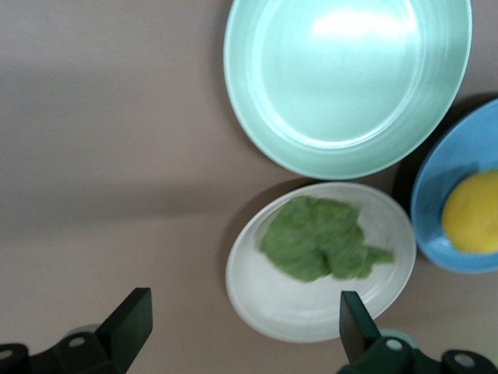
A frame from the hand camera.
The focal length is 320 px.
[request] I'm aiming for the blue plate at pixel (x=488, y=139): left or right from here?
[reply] Right
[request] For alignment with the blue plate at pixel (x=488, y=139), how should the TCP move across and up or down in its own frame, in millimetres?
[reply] Right 230 millimetres; up 94 millimetres
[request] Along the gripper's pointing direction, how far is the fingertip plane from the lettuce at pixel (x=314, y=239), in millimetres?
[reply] 151 millimetres
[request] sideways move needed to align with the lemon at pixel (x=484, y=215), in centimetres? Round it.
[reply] Right 21 centimetres
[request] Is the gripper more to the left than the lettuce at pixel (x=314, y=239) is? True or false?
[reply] True
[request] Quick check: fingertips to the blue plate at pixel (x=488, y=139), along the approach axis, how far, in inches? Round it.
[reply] 6 inches
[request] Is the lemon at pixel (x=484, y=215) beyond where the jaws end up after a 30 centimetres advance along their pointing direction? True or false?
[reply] False
